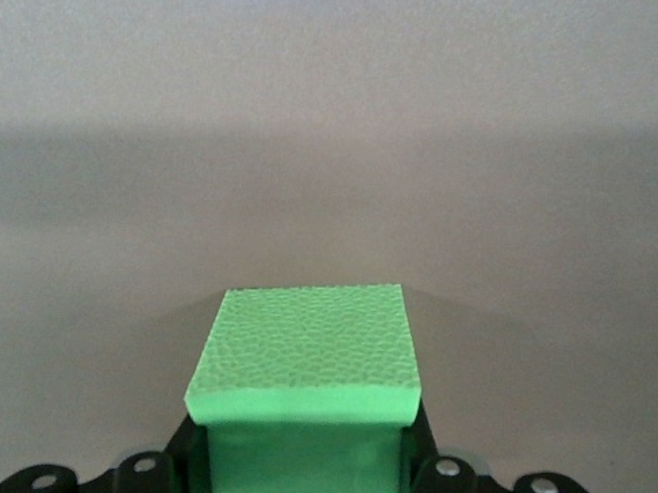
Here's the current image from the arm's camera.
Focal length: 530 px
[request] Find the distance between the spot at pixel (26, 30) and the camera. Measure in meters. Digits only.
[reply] 0.15
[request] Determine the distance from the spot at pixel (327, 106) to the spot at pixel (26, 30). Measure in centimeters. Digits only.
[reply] 9
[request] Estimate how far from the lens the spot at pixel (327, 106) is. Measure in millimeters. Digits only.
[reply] 159
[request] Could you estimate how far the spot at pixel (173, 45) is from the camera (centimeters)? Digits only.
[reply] 15
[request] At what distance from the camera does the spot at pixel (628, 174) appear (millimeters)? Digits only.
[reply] 163
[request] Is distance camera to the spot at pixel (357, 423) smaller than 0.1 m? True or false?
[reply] false
